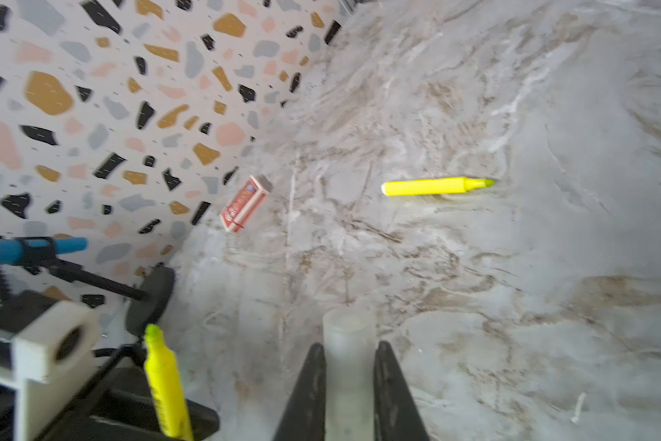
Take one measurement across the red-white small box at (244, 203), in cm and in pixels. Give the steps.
True size ≈ 10.0 cm
Edges: (225, 227), (264, 179)
Size in pixels = sqrt((264 - 225)^2 + (227 - 179)^2) = 62 px
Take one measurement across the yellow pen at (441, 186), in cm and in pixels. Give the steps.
True size ≈ 11.9 cm
Edges: (381, 190), (493, 183)
Size in pixels = sqrt((493 - 381)^2 + (190 - 183)^2) = 112 px
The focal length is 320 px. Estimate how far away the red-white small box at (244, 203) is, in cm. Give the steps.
Depth = focal length * true size / size in pixels = 320 * 10.0 / 62 = 51.6 cm
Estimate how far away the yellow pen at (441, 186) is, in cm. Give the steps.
Depth = focal length * true size / size in pixels = 320 * 11.9 / 112 = 34.0 cm
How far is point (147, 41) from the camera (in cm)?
57.7
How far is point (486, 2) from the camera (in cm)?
45.3
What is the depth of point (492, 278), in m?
0.266
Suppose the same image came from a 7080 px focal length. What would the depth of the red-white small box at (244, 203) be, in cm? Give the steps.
Depth = focal length * true size / size in pixels = 7080 * 10.0 / 62 = 1141.9 cm
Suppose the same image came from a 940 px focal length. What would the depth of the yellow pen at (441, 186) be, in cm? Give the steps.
Depth = focal length * true size / size in pixels = 940 * 11.9 / 112 = 99.9 cm
